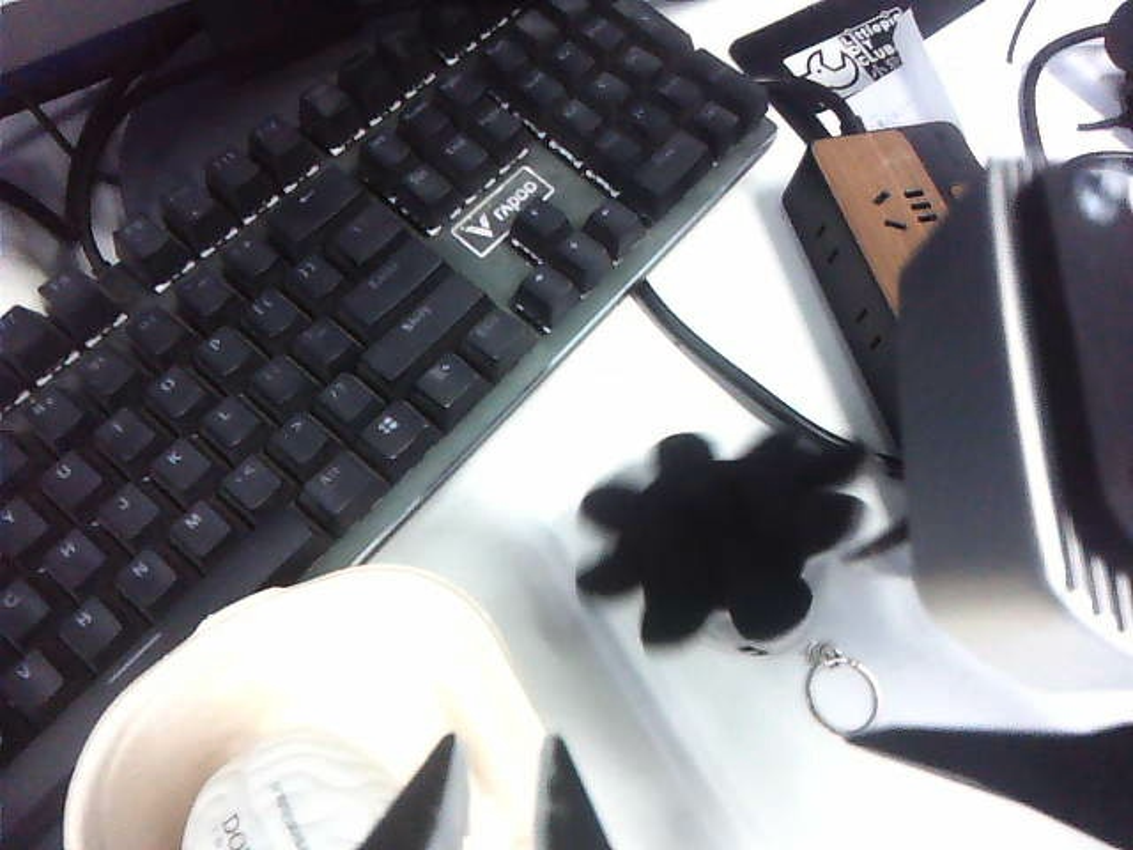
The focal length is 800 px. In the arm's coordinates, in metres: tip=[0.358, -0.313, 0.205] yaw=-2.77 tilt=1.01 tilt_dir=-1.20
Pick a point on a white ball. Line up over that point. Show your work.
White ball: pixel (305, 792)
Going straight down, the gripper lands at: (536, 819)
Offset right in the picture ~ -0.058 m
Offset up in the picture ~ 0.003 m
Picture right, in the arm's axes = (cos(yaw), sin(yaw)) = (cos(-2.77), sin(-2.77)) = (-0.932, -0.363)
Picture up, in the arm's axes = (-sin(yaw), cos(yaw)) = (0.363, -0.932)
Move = offset right * picture right + offset up * picture up = -0.058 * (-0.932, -0.363) + 0.003 * (0.363, -0.932) = (0.055, 0.018) m
Goal = tip + move = (0.358, -0.313) + (0.055, 0.018) = (0.413, -0.295) m
Length of the move = sqrt(0.055**2 + 0.018**2) = 0.058 m
Lined up to begin with (within 0.02 m)? 0.058 >= 0.02, so no
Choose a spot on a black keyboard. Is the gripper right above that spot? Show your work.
Black keyboard: pixel (234, 408)
Going straight down, the gripper lands at: (536, 819)
Offset right in the picture ~ -0.098 m
Offset up in the picture ~ 0.111 m
Picture right, in the arm's axes = (cos(yaw), sin(yaw)) = (cos(-2.77), sin(-2.77)) = (-0.932, -0.363)
Picture up, in the arm's axes = (-sin(yaw), cos(yaw)) = (0.363, -0.932)
Move = offset right * picture right + offset up * picture up = -0.098 * (-0.932, -0.363) + 0.111 * (0.363, -0.932) = (0.132, -0.068) m
Goal = tip + move = (0.358, -0.313) + (0.132, -0.068) = (0.490, -0.381) m
Length of the move = sqrt(0.132**2 + (-0.068)**2) = 0.148 m
Lined up (within 0.02 m)? 0.148 >= 0.02, so no
